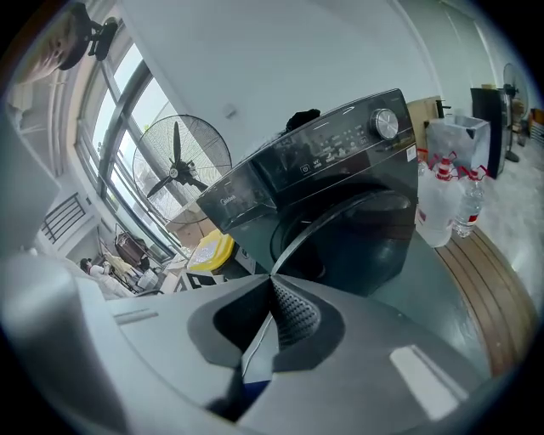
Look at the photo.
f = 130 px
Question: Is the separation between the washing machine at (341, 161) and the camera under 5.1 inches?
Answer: no

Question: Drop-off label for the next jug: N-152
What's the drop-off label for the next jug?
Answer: N-152

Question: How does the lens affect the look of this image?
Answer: Wide fisheye distortion with dark corners

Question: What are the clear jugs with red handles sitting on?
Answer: They are on a slatted brown wooden surface.

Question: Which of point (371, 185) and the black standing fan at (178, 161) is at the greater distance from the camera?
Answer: black standing fan at (178, 161)

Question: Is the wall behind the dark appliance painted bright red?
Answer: No, it's whitish.

